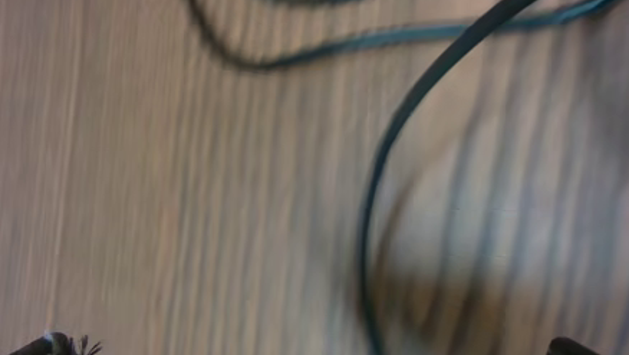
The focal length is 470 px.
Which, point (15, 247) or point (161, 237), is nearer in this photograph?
point (161, 237)

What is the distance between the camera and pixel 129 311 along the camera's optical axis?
0.239 m

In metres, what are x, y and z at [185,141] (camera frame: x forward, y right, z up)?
(0.230, -0.063, 0.018)

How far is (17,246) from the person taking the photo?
0.291 metres

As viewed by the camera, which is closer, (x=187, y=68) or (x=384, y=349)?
(x=384, y=349)

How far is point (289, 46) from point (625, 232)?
0.145 m

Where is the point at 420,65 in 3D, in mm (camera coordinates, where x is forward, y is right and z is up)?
(177, 40, 42)

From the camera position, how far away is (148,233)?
0.237 metres

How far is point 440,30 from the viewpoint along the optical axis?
174mm

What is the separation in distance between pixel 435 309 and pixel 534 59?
0.305 feet

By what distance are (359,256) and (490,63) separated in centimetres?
8.5

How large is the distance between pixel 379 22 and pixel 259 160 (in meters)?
0.077

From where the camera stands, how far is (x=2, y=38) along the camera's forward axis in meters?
0.322

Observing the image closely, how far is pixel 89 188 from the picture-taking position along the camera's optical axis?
26.3 centimetres

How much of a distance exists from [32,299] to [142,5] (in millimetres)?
187

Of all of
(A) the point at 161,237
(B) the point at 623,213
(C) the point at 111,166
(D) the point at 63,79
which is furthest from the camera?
(D) the point at 63,79

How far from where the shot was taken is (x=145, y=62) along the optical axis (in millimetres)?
250

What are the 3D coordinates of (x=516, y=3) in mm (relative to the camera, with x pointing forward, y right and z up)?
(162, 70, 60)

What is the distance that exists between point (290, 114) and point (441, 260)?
0.088 m

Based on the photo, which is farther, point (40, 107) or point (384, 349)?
point (40, 107)

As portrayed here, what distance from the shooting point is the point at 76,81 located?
0.910 feet

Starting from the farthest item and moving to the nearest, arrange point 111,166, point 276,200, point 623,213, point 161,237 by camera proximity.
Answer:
point 111,166 → point 161,237 → point 276,200 → point 623,213

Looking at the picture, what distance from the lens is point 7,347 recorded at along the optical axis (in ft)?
0.945
